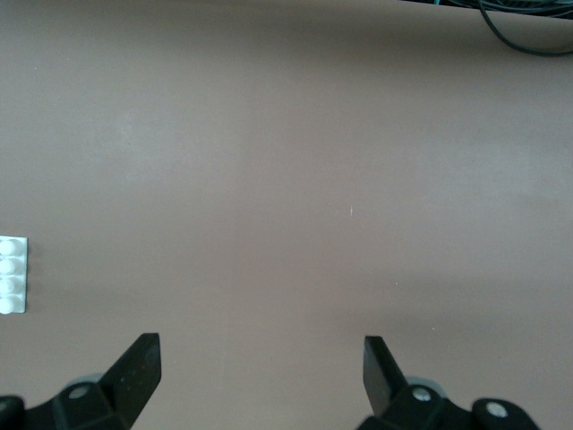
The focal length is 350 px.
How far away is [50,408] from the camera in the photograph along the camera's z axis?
104 millimetres

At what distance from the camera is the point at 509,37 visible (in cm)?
56.6

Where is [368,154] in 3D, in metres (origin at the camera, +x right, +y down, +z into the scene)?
(0.132, -0.103, 0.575)

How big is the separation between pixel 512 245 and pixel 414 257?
17.0 centimetres

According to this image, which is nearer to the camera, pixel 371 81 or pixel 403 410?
pixel 403 410

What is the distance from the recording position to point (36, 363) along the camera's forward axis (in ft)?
1.935

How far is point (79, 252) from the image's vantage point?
582 millimetres

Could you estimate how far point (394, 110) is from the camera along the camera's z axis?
572 millimetres

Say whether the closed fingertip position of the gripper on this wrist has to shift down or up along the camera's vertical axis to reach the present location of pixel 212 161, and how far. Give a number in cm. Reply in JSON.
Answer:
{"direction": "up", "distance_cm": 15.0}

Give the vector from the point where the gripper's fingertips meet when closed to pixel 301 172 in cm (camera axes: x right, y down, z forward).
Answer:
(3.2, -13.3, 41.2)

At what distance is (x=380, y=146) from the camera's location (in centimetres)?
57.4

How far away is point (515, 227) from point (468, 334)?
198mm

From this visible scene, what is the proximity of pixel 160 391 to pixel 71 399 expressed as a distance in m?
0.573

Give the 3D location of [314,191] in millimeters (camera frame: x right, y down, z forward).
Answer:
(43, -42, 577)

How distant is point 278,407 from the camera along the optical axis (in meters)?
0.595

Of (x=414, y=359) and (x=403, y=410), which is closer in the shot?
(x=403, y=410)

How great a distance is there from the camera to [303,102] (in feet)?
1.872

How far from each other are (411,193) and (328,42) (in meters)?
0.285

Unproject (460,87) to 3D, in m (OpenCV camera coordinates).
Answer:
(0.286, -0.214, 0.571)

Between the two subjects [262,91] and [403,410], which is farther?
[262,91]

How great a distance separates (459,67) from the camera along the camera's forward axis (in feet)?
1.869

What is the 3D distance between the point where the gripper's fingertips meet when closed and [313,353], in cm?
46.5

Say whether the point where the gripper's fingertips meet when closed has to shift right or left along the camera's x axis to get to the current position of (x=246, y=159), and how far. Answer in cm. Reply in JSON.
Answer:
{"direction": "left", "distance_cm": 5.9}

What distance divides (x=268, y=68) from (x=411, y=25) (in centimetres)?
24.7

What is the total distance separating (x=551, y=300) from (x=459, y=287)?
16.2 cm
